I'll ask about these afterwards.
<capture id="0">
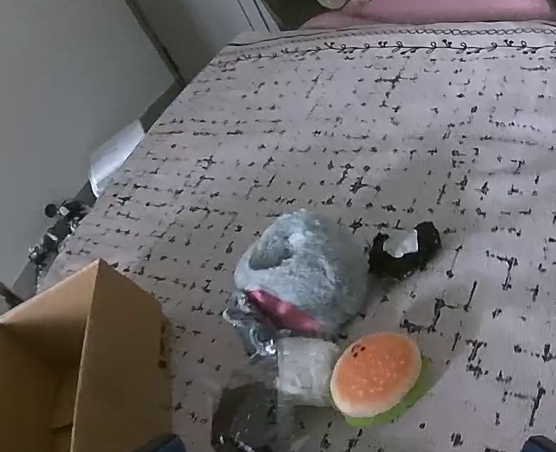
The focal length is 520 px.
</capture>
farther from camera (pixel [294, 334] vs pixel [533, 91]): pixel [533, 91]
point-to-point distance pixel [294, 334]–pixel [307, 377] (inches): 1.5
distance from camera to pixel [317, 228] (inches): 13.7
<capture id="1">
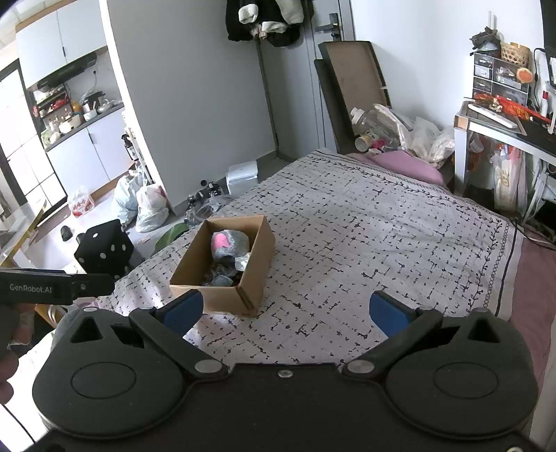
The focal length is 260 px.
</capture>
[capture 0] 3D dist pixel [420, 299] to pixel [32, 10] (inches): 58.6
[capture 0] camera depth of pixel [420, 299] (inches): 13.3
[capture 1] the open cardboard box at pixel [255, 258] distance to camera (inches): 18.7
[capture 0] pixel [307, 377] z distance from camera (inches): 12.2
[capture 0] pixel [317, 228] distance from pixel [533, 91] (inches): 10.0
